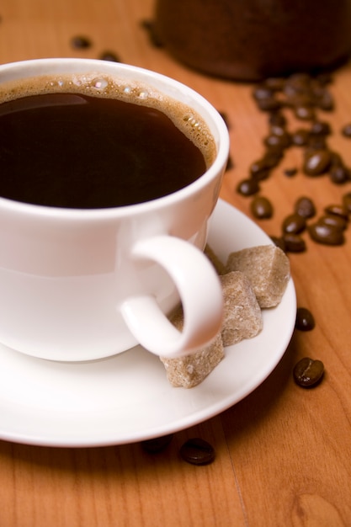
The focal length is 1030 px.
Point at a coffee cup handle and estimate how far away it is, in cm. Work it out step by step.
Pixel: (190, 295)
Edges: (174, 357), (178, 238)
Apparent size = √((178 - 174)² + (357 - 238)²) = 119 px
Actual size ≈ 3.2 cm
Distance = focal length · actual size / apparent size = 1030 · 3.2 / 119 = 27.7 cm
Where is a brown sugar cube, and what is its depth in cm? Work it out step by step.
Pixel: (193, 361)
Edges: (176, 386), (219, 332)
Apparent size = √((219 - 176)² + (386 - 332)²) = 69 px
Actual size ≈ 2.1 cm
Distance = focal length · actual size / apparent size = 1030 · 2.1 / 69 = 31.3 cm
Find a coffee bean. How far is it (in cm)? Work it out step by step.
Pixel: (197, 451)
Edges: (180, 448), (214, 455)
Apparent size = √((214 - 180)² + (455 - 448)²) = 35 px
Actual size ≈ 1.1 cm
Distance = focal length · actual size / apparent size = 1030 · 1.1 / 35 = 32.4 cm
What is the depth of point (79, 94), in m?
0.346
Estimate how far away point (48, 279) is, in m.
0.290
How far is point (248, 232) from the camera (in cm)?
37.5
